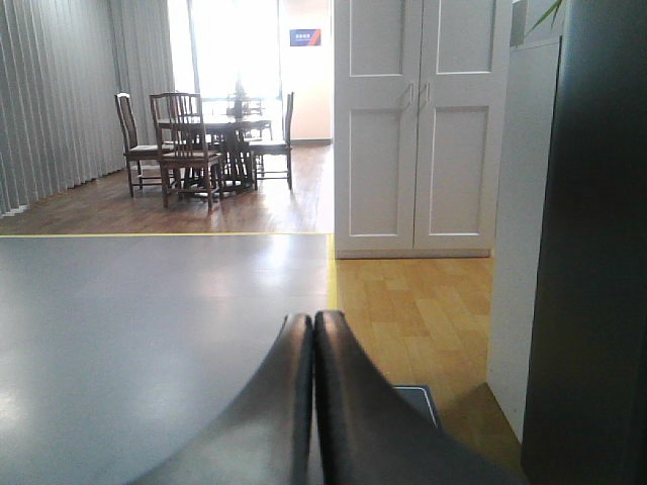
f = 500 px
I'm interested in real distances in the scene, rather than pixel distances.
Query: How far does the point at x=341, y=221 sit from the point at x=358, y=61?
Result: My estimate is 84.4 cm.
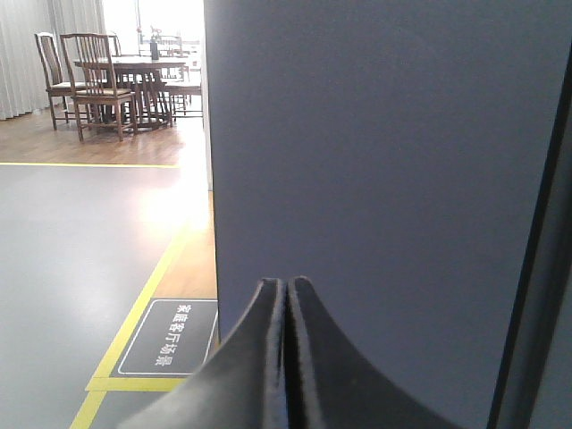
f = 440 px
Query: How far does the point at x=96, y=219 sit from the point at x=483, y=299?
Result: My estimate is 233.2 cm.
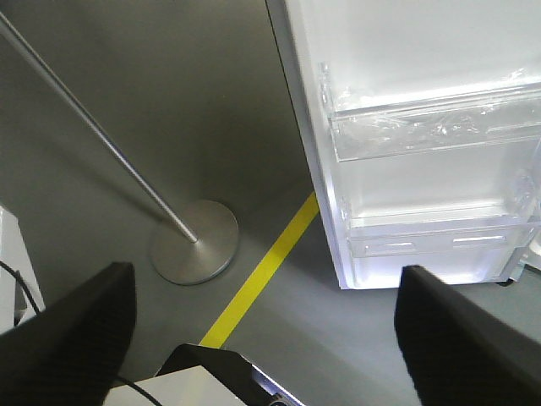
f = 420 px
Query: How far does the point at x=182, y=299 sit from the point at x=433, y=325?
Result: My estimate is 119.3 cm.
